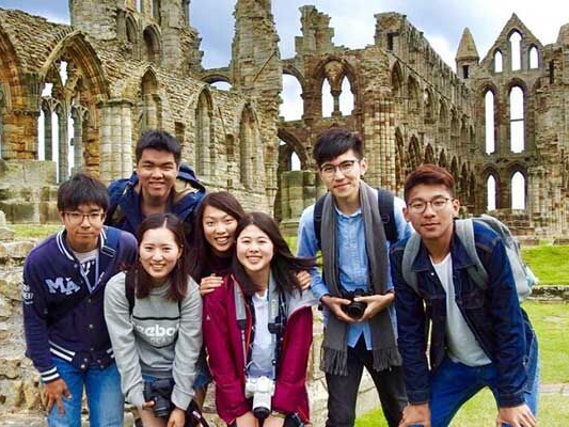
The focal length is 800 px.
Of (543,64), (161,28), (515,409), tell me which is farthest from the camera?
(543,64)

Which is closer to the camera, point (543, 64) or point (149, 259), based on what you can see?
point (149, 259)

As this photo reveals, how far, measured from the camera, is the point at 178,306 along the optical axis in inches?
161

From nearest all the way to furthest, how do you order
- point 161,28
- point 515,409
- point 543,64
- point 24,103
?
point 515,409, point 24,103, point 161,28, point 543,64

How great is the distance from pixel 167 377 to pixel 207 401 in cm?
142

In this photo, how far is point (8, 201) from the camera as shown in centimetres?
1347

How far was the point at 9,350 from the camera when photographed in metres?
5.39

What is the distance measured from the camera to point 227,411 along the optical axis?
3997 mm

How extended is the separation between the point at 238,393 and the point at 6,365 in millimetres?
2041

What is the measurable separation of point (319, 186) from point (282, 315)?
14.6 meters

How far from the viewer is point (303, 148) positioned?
41.5m

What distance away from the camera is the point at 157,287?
407 cm

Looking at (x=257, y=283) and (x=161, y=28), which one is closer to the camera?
(x=257, y=283)

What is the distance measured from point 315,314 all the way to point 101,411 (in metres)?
2.78

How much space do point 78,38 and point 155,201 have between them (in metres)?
18.4

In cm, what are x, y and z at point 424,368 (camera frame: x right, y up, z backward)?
(69, -76, -396)

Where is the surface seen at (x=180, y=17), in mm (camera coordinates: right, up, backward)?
(-6039, 11421, -46596)

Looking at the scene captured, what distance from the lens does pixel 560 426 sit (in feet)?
19.7

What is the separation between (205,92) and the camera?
28073 mm

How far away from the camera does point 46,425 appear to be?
4.95 meters

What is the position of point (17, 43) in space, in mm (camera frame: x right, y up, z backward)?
(-6651, 4244, -19802)

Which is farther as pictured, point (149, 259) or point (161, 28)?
point (161, 28)

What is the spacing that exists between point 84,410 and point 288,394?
1.87 m
